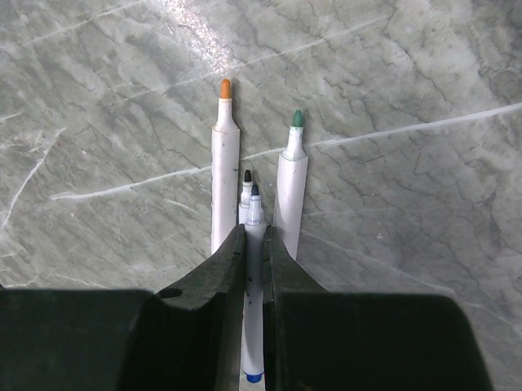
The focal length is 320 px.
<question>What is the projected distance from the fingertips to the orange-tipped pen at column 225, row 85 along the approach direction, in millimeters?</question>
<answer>37 millimeters</answer>
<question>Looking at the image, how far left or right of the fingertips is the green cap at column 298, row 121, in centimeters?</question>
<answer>right: 1.8 centimeters</answer>
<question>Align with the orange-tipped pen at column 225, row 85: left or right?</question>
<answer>left</answer>
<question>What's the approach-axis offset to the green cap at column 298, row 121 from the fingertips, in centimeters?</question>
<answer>2.7 centimeters</answer>
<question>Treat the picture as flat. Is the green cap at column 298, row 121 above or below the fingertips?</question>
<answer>above</answer>
